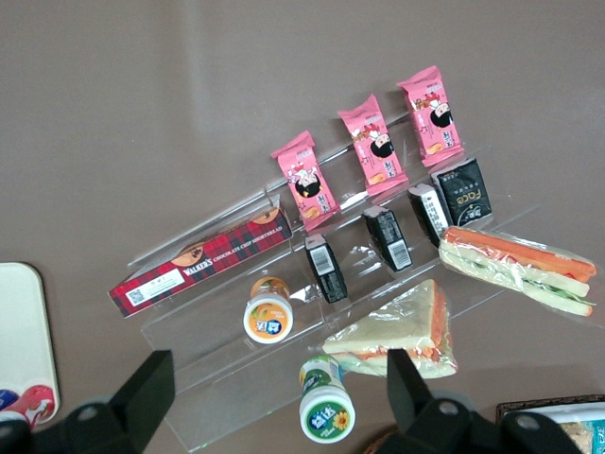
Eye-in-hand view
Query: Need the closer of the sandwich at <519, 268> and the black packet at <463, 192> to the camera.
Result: sandwich
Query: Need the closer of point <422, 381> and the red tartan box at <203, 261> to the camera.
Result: point <422, 381>
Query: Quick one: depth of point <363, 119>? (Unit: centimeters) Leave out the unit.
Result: 47.4
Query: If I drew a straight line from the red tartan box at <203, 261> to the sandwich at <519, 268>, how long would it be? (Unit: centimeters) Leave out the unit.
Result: 35.0
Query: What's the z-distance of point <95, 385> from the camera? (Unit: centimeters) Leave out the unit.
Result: 58.7
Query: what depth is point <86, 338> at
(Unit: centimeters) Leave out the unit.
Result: 57.3
